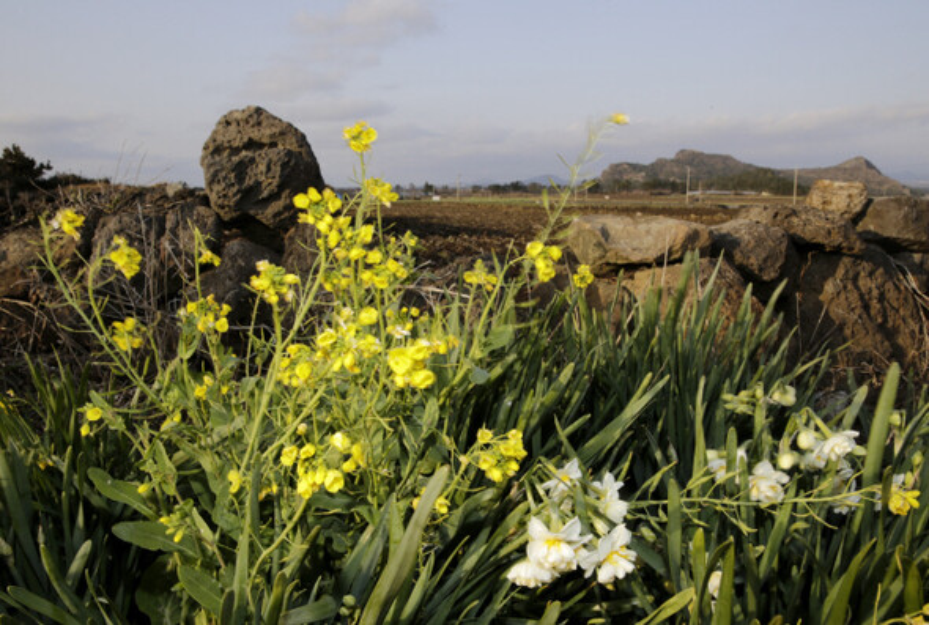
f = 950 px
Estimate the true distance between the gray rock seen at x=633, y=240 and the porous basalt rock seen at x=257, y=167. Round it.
Roughly 4ft.

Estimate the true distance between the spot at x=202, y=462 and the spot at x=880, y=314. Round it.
Roughly 9ft.

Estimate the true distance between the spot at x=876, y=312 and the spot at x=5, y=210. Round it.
Roughly 10ft.

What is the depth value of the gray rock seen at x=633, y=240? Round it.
Roughly 10ft.

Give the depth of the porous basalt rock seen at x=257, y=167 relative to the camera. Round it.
Roughly 10ft.

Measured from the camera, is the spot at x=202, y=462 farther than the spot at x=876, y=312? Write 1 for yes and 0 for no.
0

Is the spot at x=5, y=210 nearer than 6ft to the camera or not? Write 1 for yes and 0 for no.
0

